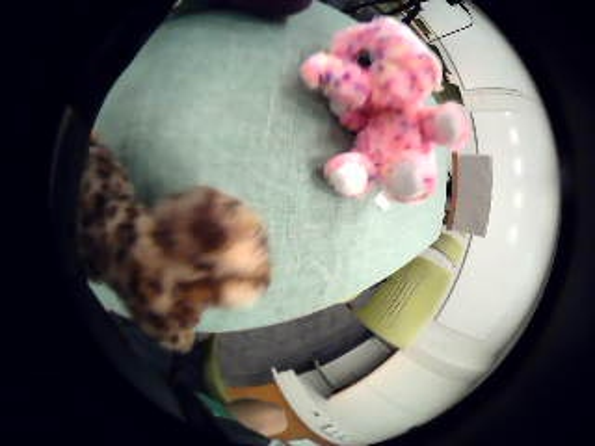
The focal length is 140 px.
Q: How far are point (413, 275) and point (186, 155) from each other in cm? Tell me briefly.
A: Roughly 92.9cm.
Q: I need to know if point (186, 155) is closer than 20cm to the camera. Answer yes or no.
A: yes
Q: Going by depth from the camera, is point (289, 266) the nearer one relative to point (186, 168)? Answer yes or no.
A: no
